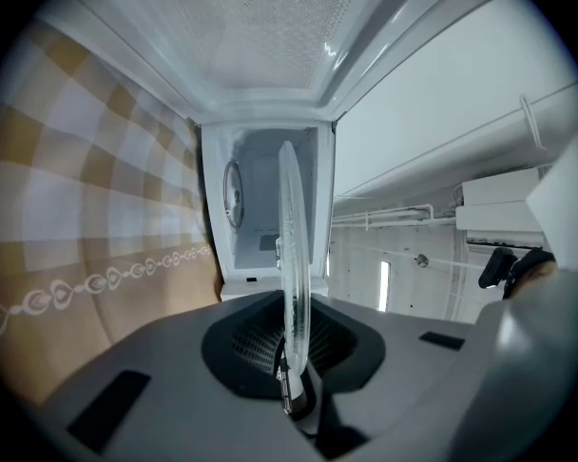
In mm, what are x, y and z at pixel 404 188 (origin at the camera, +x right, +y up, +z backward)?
(1864, 671, -1878)

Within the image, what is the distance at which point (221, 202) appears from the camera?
0.823 ft

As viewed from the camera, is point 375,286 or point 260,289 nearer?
point 260,289

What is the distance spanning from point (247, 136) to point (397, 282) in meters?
3.61

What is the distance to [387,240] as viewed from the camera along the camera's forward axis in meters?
2.93

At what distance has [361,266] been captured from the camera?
12.361ft

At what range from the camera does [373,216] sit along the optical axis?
7.879 ft

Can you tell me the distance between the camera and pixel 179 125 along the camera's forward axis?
0.15 meters

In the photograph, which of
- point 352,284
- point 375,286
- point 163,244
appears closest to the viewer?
point 163,244

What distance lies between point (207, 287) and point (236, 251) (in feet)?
0.34

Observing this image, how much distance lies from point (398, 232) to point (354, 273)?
6.413ft

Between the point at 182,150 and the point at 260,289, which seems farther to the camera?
the point at 260,289

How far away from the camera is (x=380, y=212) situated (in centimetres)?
221.0

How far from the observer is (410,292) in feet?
7.37

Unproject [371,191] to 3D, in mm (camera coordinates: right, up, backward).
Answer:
(1333, 635, -2082)

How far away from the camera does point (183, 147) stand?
0.17 meters

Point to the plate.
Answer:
(293, 240)

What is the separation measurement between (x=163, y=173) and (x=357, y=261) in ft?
14.71
